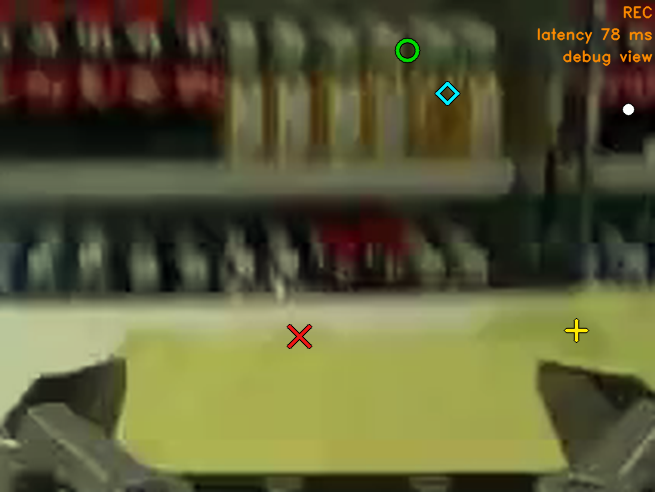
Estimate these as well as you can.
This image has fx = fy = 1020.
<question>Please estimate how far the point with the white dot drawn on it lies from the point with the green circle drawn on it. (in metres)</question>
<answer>Roughly 0.4 m</answer>
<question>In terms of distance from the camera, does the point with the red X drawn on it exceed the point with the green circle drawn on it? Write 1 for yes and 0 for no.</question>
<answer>0</answer>
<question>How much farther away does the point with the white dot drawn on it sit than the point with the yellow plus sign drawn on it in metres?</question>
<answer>Roughly 0.8 m</answer>
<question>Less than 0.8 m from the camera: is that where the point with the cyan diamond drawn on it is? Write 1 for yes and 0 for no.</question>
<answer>0</answer>
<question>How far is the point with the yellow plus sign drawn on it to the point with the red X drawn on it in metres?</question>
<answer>Roughly 0.2 m</answer>
